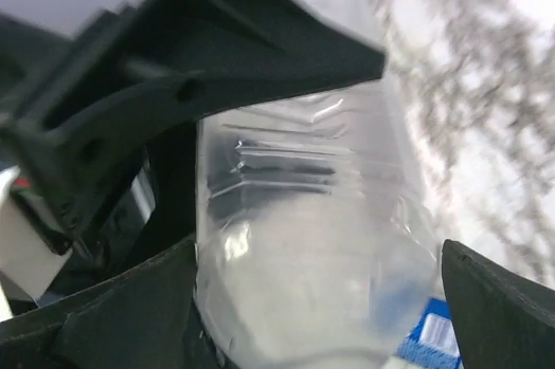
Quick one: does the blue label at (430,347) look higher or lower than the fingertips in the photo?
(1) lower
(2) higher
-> (1) lower
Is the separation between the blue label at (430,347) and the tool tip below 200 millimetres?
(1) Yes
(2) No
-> (2) No
